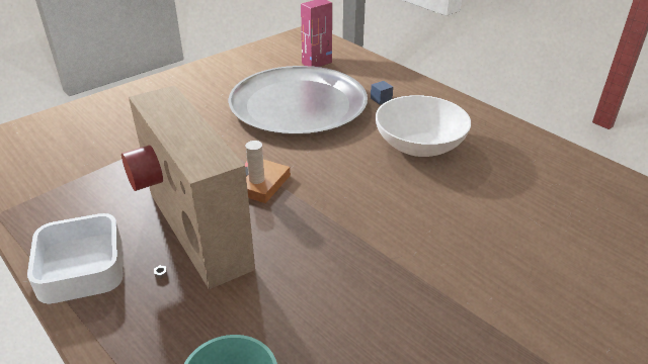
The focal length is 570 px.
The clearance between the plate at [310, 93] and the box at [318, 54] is 2.3 centimeters.
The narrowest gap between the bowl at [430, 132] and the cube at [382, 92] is 6.4 centimeters.
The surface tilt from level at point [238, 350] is 87°.
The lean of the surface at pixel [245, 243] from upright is 0°.
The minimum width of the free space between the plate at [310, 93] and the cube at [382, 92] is 1.1 centimeters.
